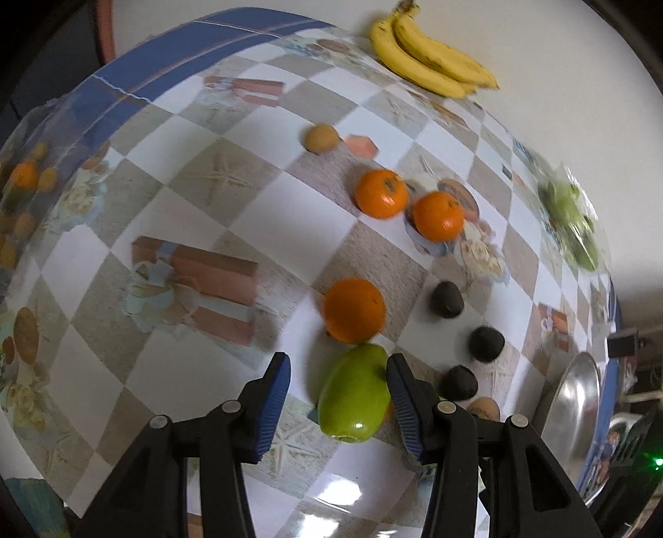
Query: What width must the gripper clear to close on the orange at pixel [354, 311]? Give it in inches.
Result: 1.4 in
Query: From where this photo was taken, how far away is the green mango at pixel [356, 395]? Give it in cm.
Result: 11.7 cm
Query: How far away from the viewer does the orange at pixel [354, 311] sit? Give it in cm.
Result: 12.9 cm
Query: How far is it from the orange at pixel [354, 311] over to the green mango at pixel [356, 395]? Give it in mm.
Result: 42 mm
